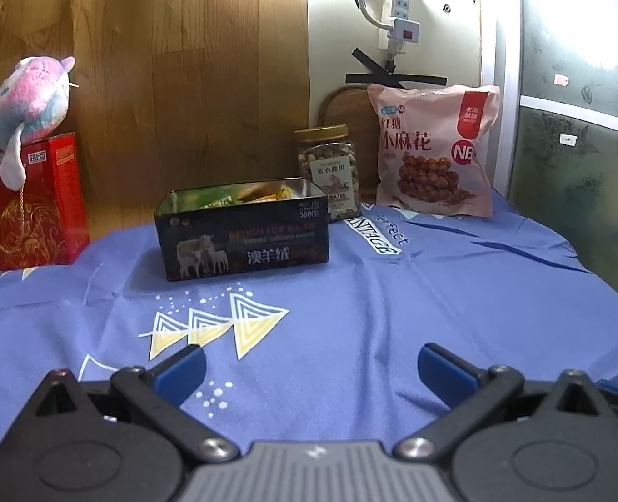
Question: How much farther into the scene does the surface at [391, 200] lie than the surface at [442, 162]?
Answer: 9.4 cm.

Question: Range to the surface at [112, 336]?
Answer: 27.9 cm.

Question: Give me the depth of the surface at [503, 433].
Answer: 5.2 cm.

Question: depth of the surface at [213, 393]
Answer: 23.0 cm.

